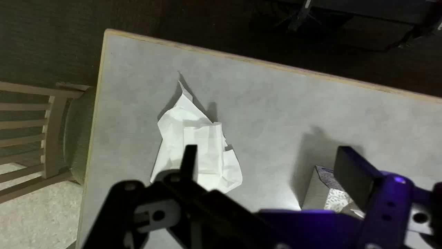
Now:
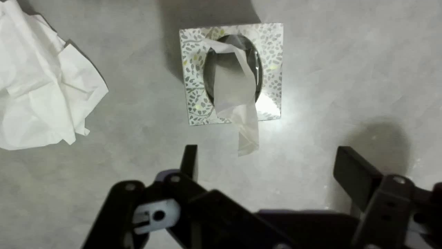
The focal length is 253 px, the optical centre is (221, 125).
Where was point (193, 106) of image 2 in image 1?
hidden
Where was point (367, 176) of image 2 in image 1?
on the gripper
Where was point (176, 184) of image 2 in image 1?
on the gripper
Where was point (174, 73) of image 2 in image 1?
[292, 189]
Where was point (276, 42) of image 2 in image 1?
hidden
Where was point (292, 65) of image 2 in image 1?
hidden
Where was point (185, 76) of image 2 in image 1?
hidden
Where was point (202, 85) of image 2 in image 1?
hidden
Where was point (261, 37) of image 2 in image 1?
hidden
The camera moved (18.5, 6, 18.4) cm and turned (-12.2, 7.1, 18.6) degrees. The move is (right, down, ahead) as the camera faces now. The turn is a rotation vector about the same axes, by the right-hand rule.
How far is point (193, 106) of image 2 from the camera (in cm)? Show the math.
In image 1: hidden, so can't triangulate
Depth by eye: about 30.5 cm
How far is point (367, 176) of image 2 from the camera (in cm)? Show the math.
In image 1: it moves with the camera, so can't triangulate
Depth by eye: about 12.7 cm
